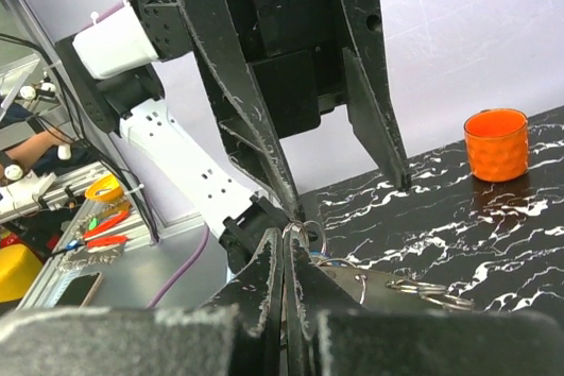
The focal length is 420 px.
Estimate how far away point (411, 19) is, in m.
0.723
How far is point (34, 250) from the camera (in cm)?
168.8
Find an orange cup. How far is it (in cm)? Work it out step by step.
Location: (497, 133)
Opposite edges: (495, 110), (498, 182)
Size in pixels = √((498 - 495)² + (182 - 110)²) = 72 px
True size ≈ 11.4 cm
Depth = focal length · true size / size in pixels = 420 · 11.4 / 72 = 66.5 cm
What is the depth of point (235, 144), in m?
0.237
